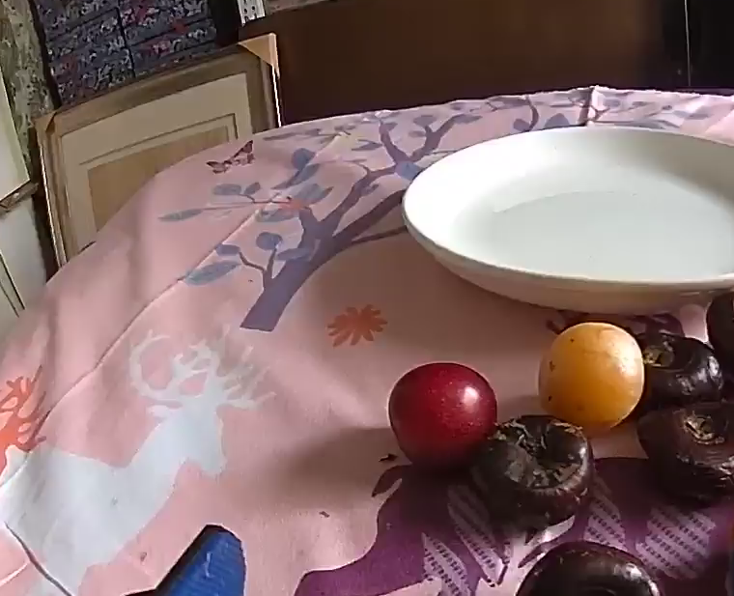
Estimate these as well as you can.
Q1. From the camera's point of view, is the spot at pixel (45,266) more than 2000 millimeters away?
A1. No.

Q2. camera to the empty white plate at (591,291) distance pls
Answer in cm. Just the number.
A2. 23.1

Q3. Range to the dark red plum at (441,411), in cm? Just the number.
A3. 19.7

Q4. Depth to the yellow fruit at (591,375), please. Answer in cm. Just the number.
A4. 19.3

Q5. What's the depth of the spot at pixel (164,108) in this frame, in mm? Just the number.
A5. 1246

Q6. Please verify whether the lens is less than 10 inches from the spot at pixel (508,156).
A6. No.

